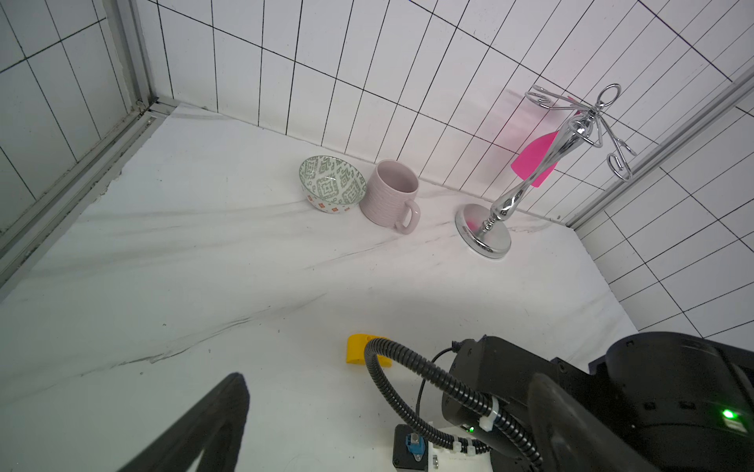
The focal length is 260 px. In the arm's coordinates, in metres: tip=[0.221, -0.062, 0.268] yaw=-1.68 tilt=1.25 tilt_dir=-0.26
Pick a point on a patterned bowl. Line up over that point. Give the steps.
Patterned bowl: pixel (333, 184)
Where the gripper would land: (286, 459)
Offset right in the image ≈ -0.016 m (measured parallel to the ground, though from here the point appears right of the landing spot)
Offset up in the image ≈ 0.373 m
Image right, in the arm's axes = (cos(yaw), sin(yaw)) = (cos(-1.68), sin(-1.68)) = (-0.109, -0.994)
Image up, in the arm's axes = (-sin(yaw), cos(yaw)) = (0.994, -0.109)
Move = offset right · image right + offset up · image up = -0.016 · (-0.109, -0.994) + 0.373 · (0.994, -0.109) = (0.373, -0.025) m
Goal = tip + move = (0.221, -0.062) + (0.373, -0.025) = (0.594, -0.087) m
Length of the move = √(0.373² + (-0.025)²) = 0.374 m
Lined up before the move (within 0.02 m)? 0.374 ≥ 0.02, so no
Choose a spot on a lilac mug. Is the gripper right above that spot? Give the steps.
Lilac mug: pixel (386, 203)
Where the gripper would land: (286, 459)
Offset right in the image ≈ 0.079 m
Offset up in the image ≈ 0.338 m
Image right, in the arm's axes = (cos(yaw), sin(yaw)) = (cos(-1.68), sin(-1.68)) = (-0.109, -0.994)
Image up, in the arm's axes = (-sin(yaw), cos(yaw)) = (0.994, -0.109)
Move = offset right · image right + offset up · image up = 0.079 · (-0.109, -0.994) + 0.338 · (0.994, -0.109) = (0.327, -0.115) m
Goal = tip + move = (0.221, -0.062) + (0.327, -0.115) = (0.548, -0.177) m
Length of the move = √(0.327² + (-0.115)²) = 0.347 m
Lined up (within 0.02 m)? 0.347 ≥ 0.02, so no
